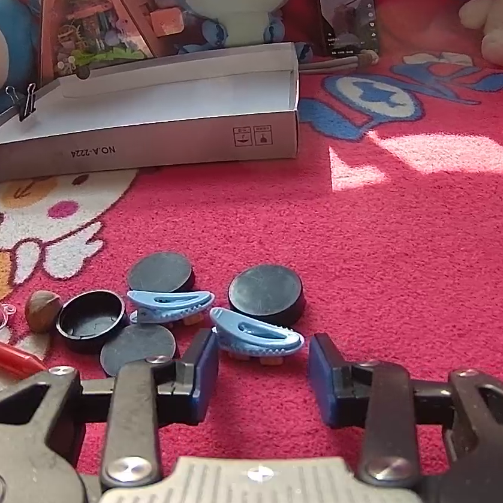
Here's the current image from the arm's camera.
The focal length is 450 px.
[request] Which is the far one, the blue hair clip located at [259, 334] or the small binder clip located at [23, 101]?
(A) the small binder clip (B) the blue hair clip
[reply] A
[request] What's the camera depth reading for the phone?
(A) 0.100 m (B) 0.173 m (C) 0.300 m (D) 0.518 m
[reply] D
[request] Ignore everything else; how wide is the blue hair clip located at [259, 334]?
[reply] 0.014 m
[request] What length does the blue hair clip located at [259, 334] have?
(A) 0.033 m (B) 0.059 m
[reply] A
